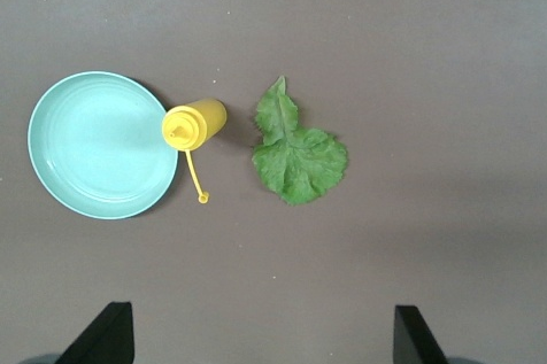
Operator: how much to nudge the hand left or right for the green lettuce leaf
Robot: 0.8 inches right
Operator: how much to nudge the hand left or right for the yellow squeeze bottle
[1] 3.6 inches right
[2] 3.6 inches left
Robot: 2
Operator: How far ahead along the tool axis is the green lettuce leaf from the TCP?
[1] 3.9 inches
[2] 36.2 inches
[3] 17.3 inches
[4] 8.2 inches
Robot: 3
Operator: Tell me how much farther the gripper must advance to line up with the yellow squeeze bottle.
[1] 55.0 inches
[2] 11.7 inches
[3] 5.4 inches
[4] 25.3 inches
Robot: 2
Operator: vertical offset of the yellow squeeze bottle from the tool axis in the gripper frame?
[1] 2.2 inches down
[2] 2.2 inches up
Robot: 2
